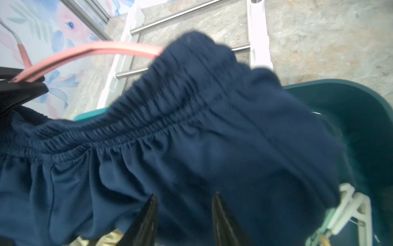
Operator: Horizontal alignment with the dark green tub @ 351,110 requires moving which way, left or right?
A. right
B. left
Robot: A
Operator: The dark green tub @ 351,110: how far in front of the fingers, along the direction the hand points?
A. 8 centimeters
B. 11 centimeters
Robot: B
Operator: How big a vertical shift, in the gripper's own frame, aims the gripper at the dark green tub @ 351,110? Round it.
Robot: 2 centimeters up
